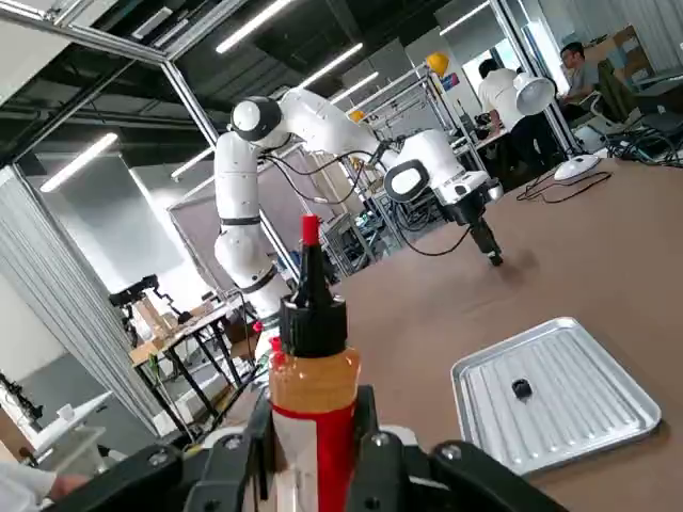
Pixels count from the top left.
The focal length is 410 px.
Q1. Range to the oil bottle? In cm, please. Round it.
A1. about 12 cm

